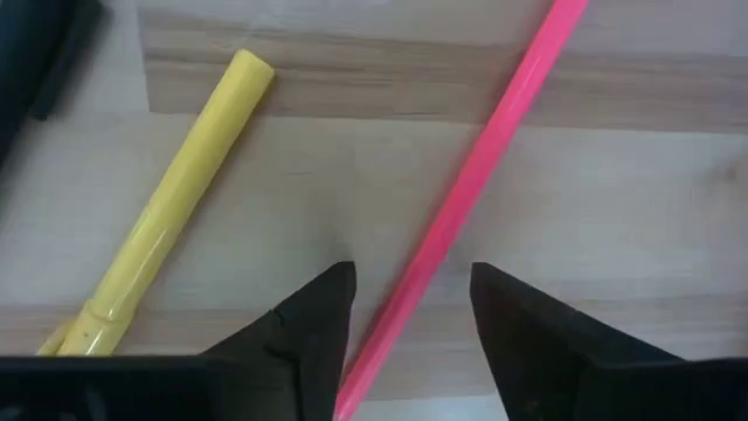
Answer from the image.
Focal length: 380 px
Q1. Suppose an object were set at the exact midpoint of the yellow highlighter @ (91, 337) and the pink pencil @ (554, 33). Would it show up left of the yellow highlighter @ (91, 337) in the image?
A1. no

Q2. Of the yellow highlighter @ (91, 337) and the pink pencil @ (554, 33), how many sit further left in the photo than the pink pencil @ (554, 33): one or none?
A2. one

